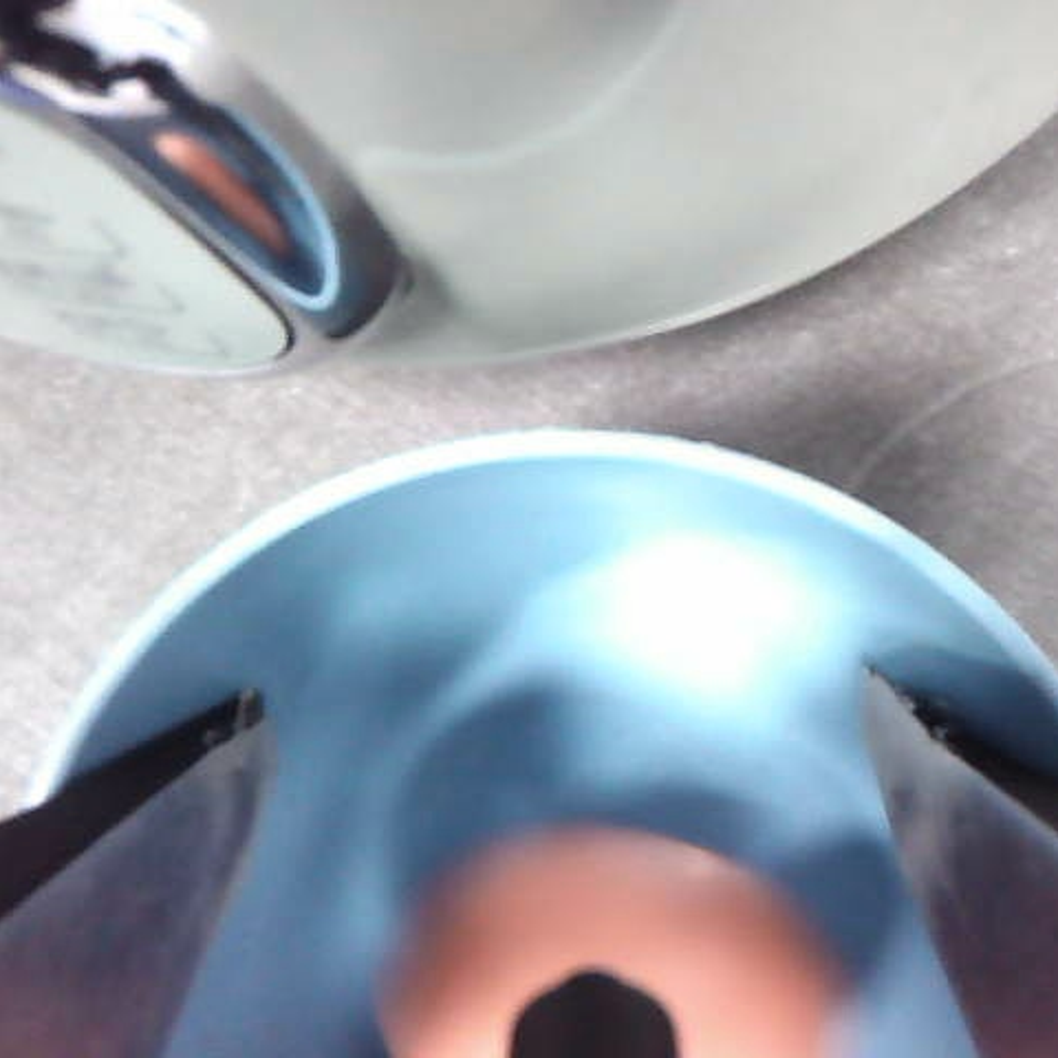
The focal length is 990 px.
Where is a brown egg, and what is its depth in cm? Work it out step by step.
Pixel: (605, 951)
Opposite edges: (408, 943), (818, 943)
Apparent span = 818 - 408 = 410 px
Real span ≈ 5.1 cm
Depth = focal length × real span / apparent span = 990 × 5.1 / 410 = 12.3 cm
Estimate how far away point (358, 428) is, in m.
0.17
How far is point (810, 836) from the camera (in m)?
0.14
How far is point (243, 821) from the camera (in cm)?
11.2
